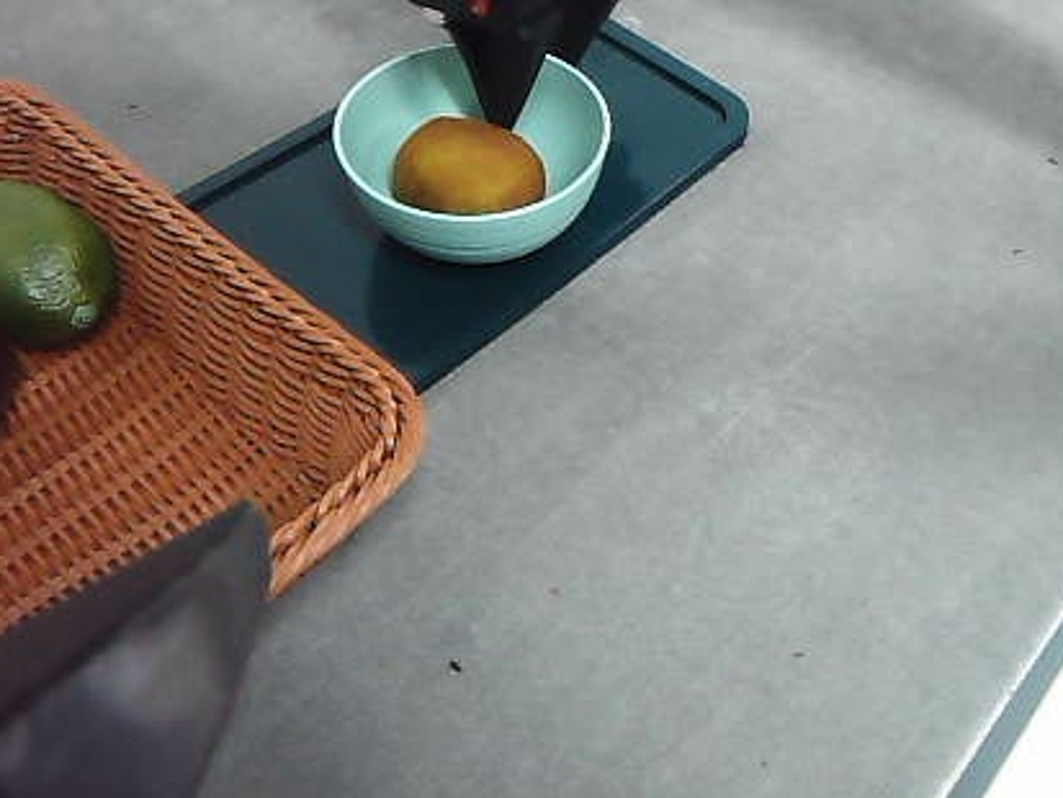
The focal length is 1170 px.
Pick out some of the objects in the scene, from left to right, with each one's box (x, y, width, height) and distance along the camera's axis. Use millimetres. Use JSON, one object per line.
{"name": "dark teal tray", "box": [183, 23, 566, 366], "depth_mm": 556}
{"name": "mint green bowl", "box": [332, 44, 278, 219], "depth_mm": 552}
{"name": "orange-brown fruit", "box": [391, 116, 155, 98], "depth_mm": 512}

